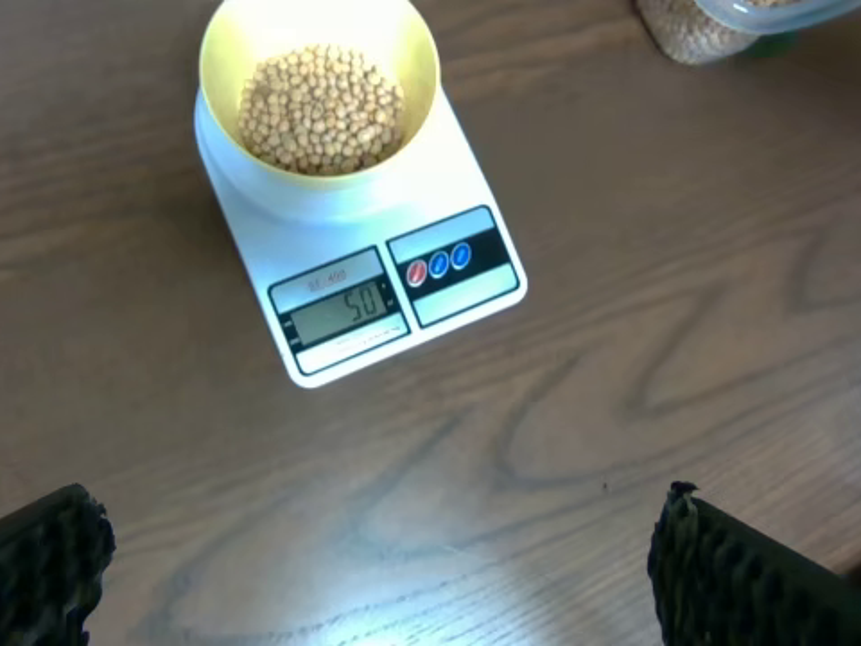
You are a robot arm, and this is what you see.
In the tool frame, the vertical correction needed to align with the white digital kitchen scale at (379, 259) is 4 cm down.
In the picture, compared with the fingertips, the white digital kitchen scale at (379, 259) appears higher.
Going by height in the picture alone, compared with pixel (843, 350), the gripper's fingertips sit lower.
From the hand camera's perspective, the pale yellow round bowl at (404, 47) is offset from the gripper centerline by 7 cm up.
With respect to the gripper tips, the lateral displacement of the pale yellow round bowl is 1 cm right.
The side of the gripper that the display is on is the left.
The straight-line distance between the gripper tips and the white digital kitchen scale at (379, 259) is 25 cm.
